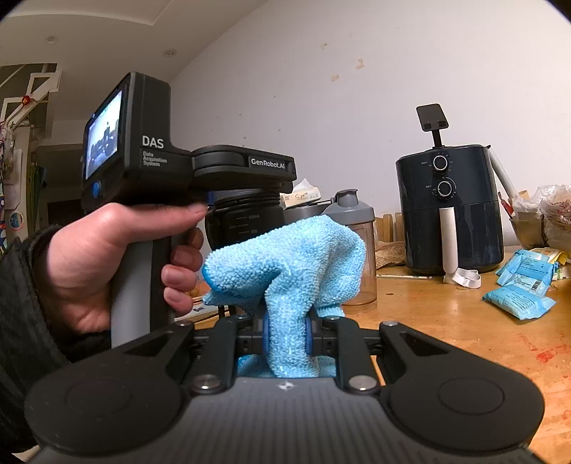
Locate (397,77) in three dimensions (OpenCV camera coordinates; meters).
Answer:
(0.474, -0.680, 0.881)

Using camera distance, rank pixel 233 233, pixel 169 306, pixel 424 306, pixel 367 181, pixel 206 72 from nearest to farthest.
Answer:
pixel 169 306 → pixel 233 233 → pixel 424 306 → pixel 367 181 → pixel 206 72

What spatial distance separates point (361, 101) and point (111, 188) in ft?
3.737

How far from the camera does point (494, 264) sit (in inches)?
18.29

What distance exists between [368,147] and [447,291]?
772 mm

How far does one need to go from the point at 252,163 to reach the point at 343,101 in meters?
1.093

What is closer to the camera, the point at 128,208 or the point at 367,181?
the point at 128,208

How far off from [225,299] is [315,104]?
1.255m

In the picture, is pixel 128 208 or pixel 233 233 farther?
pixel 233 233

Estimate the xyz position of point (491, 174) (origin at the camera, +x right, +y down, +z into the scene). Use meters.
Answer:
(0.476, -0.153, 0.457)

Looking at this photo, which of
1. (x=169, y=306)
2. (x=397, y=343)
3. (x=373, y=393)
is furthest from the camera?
(x=169, y=306)

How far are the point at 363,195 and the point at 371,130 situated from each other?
0.931 feet

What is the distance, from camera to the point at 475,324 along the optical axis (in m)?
0.283

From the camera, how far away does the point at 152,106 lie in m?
0.129

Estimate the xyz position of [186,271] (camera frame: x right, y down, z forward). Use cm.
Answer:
(-6.7, 2.1, 17.5)

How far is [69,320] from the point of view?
12.1cm

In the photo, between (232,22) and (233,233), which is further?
(232,22)

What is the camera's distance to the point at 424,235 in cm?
54.6

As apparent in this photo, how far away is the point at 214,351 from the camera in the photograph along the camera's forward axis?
71mm

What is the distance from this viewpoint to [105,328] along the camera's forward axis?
13.7 cm

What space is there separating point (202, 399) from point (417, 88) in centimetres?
116.4

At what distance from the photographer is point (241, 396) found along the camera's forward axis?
0.173 feet

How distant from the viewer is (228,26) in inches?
55.18
